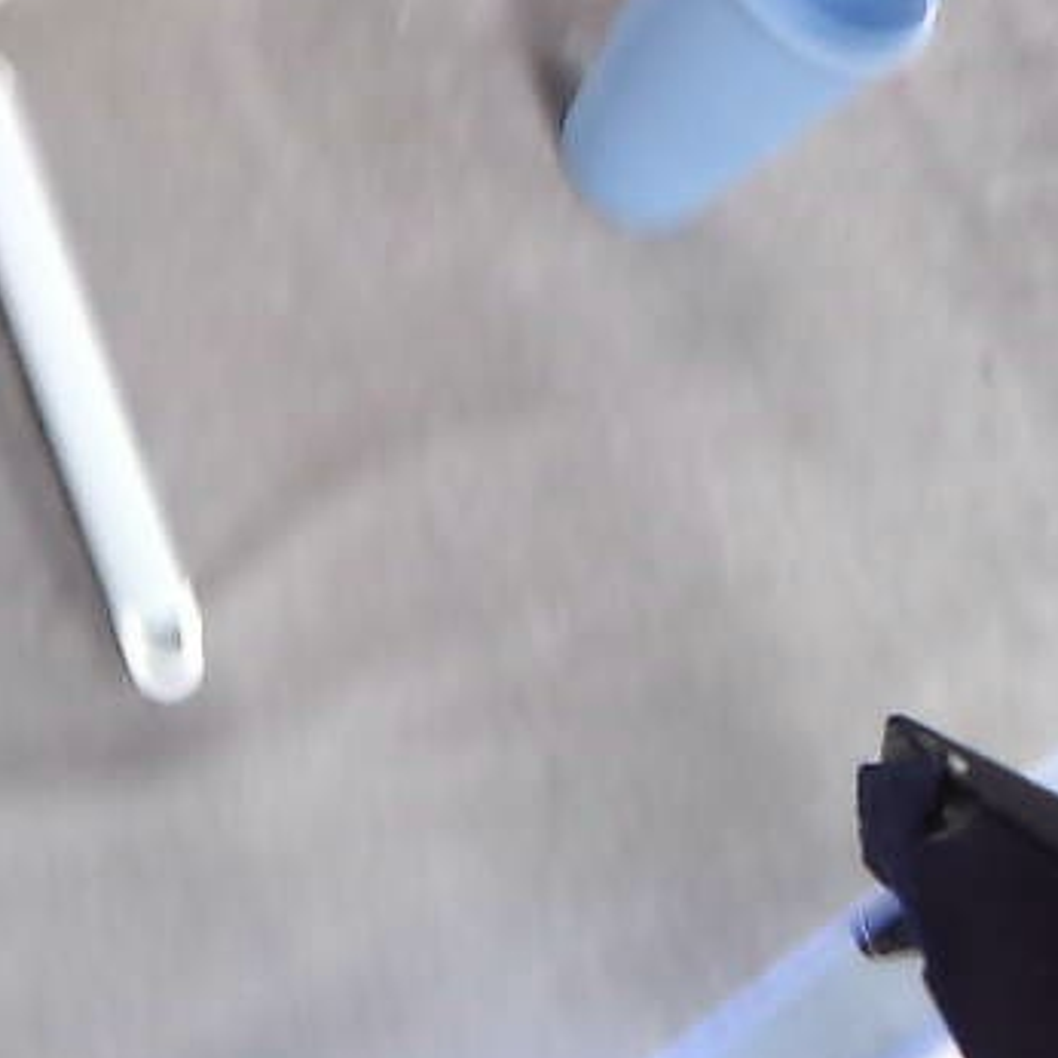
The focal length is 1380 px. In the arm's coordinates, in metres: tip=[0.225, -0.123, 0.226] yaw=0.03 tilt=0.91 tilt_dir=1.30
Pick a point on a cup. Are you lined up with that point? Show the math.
Cup: at (747, 74)
Spot straight below the gripper: (64, 1045)
Offset right in the image: about 0.155 m
Offset up in the image: about 0.259 m
Image right, in the arm's axes = (cos(yaw), sin(yaw)) = (cos(0.03), sin(0.03)) = (1.000, 0.030)
Image up, in the arm's axes = (-sin(yaw), cos(yaw)) = (-0.030, 1.000)
Move = offset right * image right + offset up * image up = 0.155 * (1.000, 0.030) + 0.259 * (-0.030, 1.000) = (0.147, 0.264) m
Goal = tip + move = (0.225, -0.123) + (0.147, 0.264) = (0.372, 0.141) m
Length of the move = sqrt(0.147^2 + 0.264^2) = 0.302 m
Lined up (within 0.02 m)? 0.302 >= 0.02, so no
